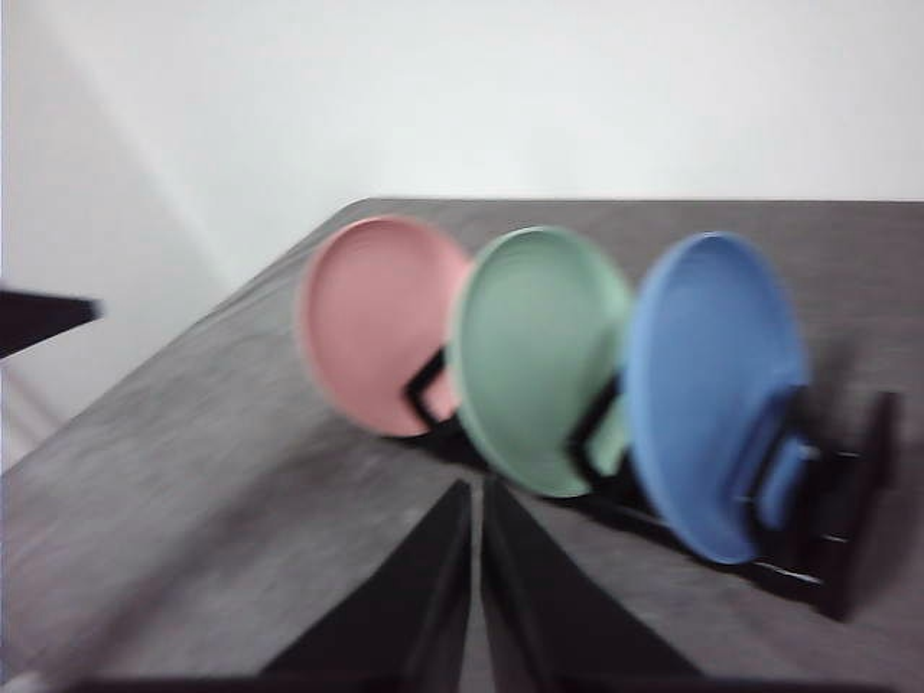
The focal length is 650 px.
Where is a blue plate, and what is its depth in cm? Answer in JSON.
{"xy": [713, 354], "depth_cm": 43.0}
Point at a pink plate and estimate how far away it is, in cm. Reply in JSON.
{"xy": [383, 280], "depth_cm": 60.6}
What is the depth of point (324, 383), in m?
0.54
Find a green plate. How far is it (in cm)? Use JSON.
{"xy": [540, 314], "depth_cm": 49.3}
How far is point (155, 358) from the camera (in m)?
0.92
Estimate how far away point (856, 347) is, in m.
0.54
